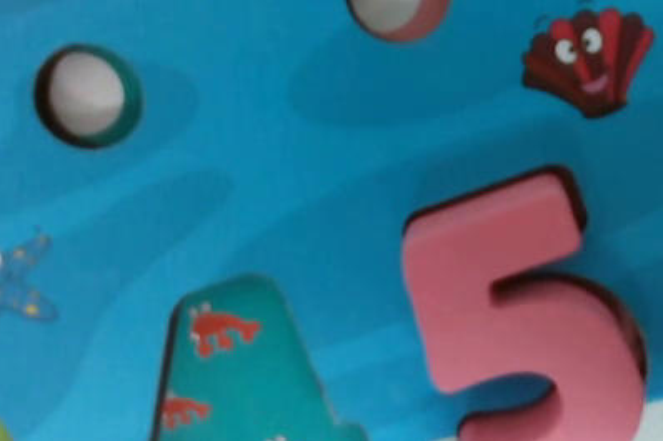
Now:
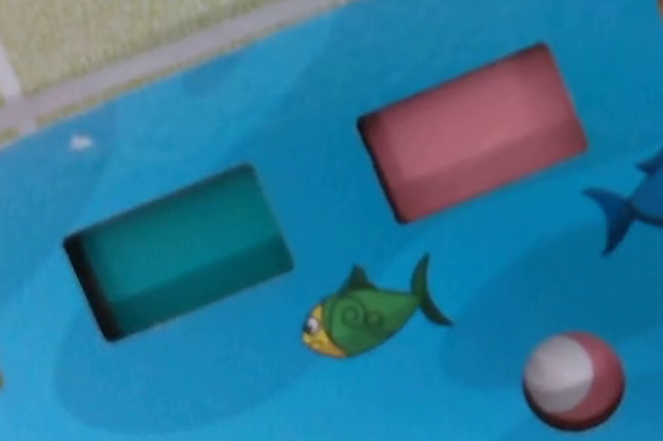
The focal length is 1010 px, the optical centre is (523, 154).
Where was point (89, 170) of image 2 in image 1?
out of view
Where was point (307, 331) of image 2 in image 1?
out of view
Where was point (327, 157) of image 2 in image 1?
out of view
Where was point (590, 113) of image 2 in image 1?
out of view
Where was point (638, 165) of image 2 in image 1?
out of view
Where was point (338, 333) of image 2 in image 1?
out of view
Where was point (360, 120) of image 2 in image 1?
out of view
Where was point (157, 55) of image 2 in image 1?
out of view
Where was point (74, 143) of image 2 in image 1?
out of view
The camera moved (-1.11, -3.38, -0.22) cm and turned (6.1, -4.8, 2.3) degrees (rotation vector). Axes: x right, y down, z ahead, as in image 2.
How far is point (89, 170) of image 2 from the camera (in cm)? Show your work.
Match in image 1: out of view, so can't triangulate
Depth by eye: about 12.5 cm
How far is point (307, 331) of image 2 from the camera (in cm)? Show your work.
Match in image 1: out of view, so can't triangulate
Depth by eye: about 12.3 cm
